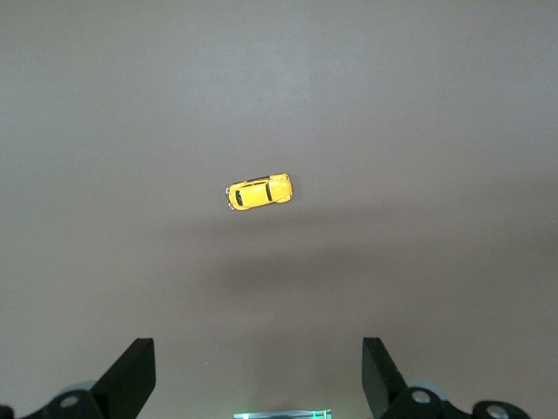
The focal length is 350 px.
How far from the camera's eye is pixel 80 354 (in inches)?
26.43

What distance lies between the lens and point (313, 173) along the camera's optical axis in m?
0.595

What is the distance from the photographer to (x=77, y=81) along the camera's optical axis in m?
0.567

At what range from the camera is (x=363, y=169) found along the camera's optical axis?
59.3 centimetres

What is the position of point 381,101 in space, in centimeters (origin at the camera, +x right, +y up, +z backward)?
(16.6, 17.6, -56.9)

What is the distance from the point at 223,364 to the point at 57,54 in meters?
0.607

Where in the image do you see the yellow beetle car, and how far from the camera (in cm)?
[260,193], 57.2 cm

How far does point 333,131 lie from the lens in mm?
580

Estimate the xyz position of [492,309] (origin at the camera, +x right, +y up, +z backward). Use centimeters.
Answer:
(39.5, -18.5, -64.3)

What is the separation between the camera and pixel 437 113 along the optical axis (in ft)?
1.876

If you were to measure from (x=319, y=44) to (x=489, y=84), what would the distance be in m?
0.282

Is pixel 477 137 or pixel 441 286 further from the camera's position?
pixel 441 286

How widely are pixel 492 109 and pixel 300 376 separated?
586 mm

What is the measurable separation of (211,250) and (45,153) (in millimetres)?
322

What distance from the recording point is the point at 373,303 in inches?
25.33

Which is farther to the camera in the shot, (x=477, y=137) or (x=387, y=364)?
(x=477, y=137)

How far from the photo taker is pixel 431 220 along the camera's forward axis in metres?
0.610

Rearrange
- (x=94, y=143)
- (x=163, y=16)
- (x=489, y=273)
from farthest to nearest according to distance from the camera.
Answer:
(x=489, y=273), (x=94, y=143), (x=163, y=16)
